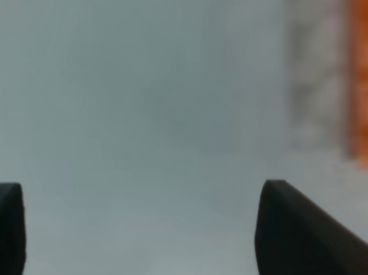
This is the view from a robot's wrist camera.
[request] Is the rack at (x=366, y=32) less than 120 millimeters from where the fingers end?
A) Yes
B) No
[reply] B
